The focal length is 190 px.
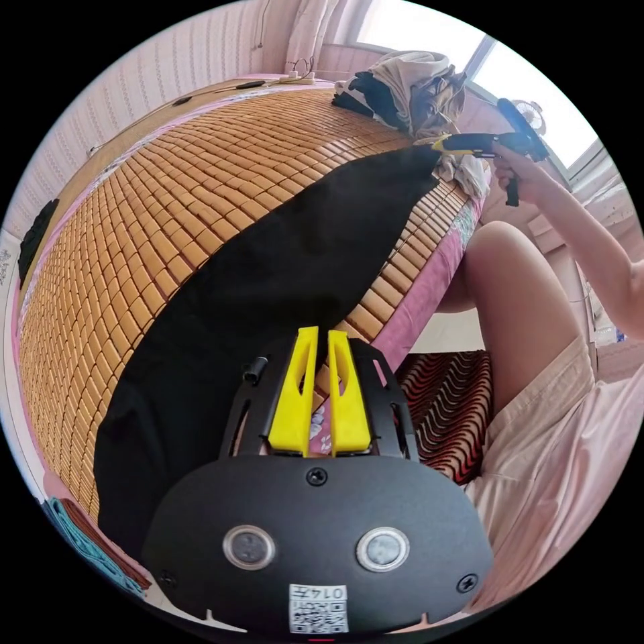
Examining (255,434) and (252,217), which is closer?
(255,434)

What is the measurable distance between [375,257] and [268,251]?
11.4cm

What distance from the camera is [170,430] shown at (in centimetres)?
13.1

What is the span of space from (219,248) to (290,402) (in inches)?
7.28

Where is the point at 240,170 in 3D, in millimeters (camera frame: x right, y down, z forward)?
(-132, -248, 215)

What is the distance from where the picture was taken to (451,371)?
0.876 ft

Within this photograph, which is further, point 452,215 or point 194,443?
point 452,215

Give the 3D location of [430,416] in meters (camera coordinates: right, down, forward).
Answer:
(0.160, 0.132, 0.244)

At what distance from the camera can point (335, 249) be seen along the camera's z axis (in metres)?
0.19

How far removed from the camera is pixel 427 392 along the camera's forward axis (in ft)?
0.92

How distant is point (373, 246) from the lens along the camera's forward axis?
0.20 m

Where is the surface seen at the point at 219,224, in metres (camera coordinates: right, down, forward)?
(-0.125, -0.124, 0.185)

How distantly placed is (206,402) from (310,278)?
151mm

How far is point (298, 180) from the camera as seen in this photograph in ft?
0.72

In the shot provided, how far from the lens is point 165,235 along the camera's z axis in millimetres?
173

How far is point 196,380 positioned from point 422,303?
10.22 inches

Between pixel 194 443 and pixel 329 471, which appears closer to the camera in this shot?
pixel 329 471

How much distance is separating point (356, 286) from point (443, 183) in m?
0.35

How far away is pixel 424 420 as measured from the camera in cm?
24.6

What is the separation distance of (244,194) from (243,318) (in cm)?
17.9

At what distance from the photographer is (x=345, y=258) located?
18.9 cm

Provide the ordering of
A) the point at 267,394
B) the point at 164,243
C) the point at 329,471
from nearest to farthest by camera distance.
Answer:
the point at 329,471 → the point at 267,394 → the point at 164,243

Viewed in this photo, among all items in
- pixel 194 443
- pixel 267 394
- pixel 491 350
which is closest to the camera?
pixel 267 394
